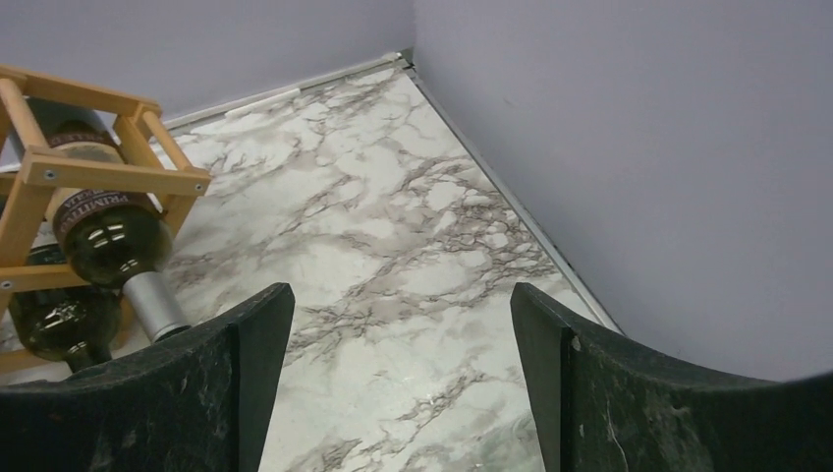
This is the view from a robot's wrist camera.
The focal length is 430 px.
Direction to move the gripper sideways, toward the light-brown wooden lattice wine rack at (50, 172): left.
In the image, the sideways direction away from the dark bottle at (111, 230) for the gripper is right.
